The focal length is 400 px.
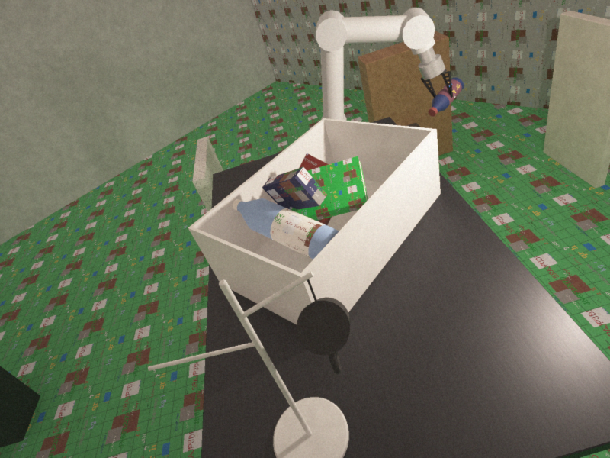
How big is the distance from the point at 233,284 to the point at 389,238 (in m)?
0.440

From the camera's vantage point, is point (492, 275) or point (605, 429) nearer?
point (605, 429)

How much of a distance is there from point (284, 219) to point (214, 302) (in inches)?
13.64

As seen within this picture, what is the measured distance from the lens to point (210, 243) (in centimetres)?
101.1

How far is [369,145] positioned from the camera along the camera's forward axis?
4.173ft

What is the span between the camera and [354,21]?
1.270m

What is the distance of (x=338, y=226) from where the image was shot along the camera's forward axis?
122.9 cm

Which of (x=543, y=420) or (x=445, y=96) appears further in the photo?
(x=445, y=96)

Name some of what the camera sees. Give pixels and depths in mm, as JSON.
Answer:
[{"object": "mug", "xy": [325, 329], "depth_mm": 534}, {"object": "bottle", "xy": [286, 226], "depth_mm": 956}, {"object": "book", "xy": [338, 188], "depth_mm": 1036}, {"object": "box", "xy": [295, 189], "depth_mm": 979}]

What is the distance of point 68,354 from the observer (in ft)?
7.659

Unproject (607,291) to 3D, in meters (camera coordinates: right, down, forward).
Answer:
(1.331, 0.277, 1.751)

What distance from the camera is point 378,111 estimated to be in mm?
2606

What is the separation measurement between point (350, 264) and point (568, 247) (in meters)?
1.608

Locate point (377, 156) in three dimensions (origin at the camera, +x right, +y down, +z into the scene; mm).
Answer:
(232, -234, 1280)

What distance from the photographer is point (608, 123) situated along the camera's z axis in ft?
6.572

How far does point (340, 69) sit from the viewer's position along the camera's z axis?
1.360 metres

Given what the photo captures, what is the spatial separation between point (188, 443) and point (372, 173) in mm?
1388

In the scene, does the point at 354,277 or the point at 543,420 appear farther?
the point at 354,277
